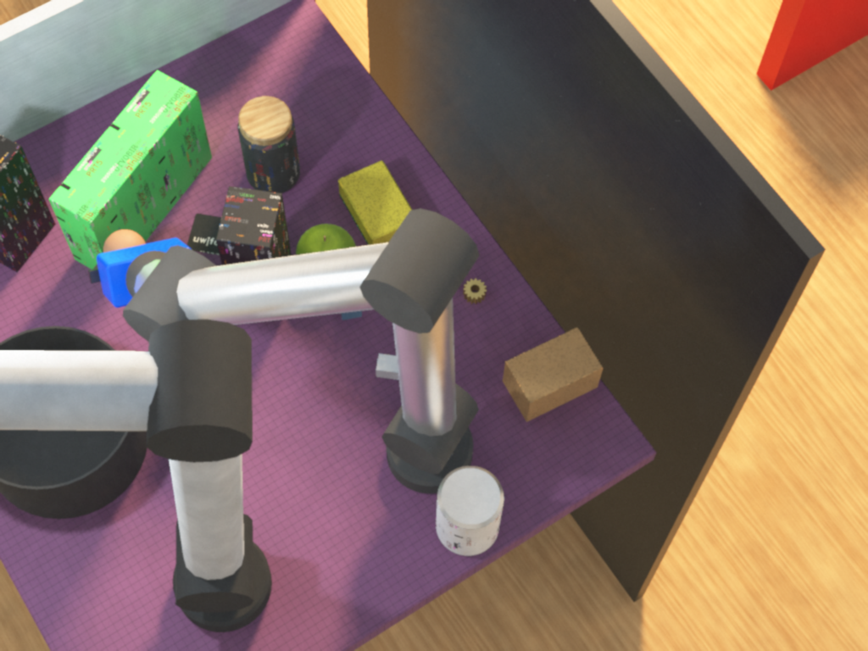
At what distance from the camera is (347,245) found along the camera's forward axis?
1866mm

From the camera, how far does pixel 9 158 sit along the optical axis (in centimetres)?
176.3

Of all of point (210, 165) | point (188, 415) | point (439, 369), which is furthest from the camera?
point (210, 165)

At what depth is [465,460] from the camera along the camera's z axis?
1.775m

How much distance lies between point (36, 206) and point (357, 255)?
2.069 feet

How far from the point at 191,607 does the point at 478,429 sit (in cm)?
41.0

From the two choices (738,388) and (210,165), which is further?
(210,165)

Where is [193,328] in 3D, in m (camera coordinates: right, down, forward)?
(-0.192, 0.002, 1.206)

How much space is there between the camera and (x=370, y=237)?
6.228ft

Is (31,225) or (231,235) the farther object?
(31,225)

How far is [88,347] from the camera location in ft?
5.858

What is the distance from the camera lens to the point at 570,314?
2166mm

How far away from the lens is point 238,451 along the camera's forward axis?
122.7 cm

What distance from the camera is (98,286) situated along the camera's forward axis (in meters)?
1.906

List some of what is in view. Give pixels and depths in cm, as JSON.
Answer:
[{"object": "can", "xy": [469, 510], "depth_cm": 167.1}, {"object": "gear", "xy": [472, 295], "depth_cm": 189.0}]

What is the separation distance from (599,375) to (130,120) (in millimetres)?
646

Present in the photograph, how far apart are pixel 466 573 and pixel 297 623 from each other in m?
0.203

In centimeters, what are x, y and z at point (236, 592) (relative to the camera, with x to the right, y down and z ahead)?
(-21.0, 28.4, 160.8)
